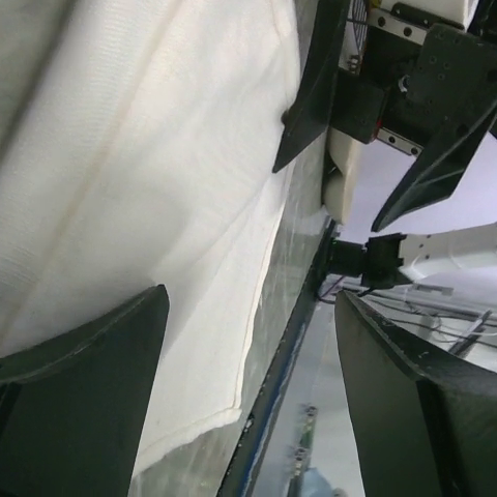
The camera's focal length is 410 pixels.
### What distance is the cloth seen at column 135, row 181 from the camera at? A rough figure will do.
roughly 14 cm

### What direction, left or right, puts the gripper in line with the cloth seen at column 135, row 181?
left

